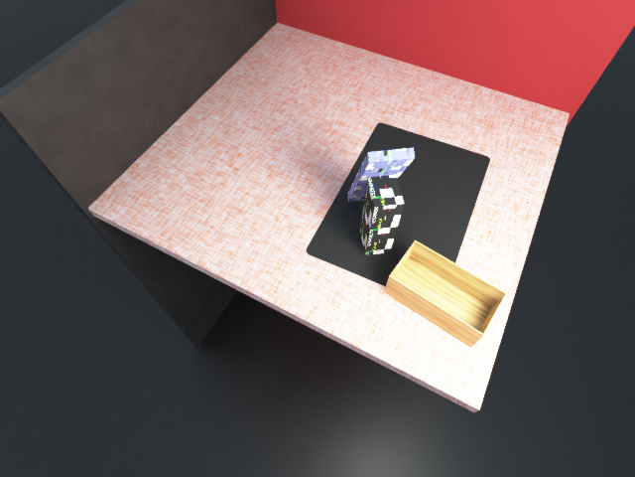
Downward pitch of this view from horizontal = 58°
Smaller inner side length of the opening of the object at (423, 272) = 8.6 cm
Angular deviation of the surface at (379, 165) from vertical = 22°
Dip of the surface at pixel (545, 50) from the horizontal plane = 90°
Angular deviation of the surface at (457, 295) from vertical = 89°
